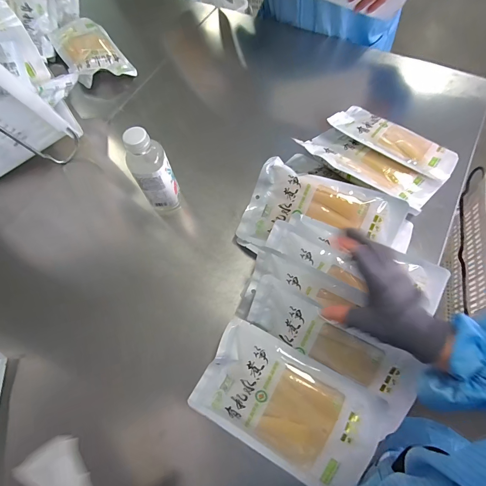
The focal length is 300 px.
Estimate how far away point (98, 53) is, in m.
0.810
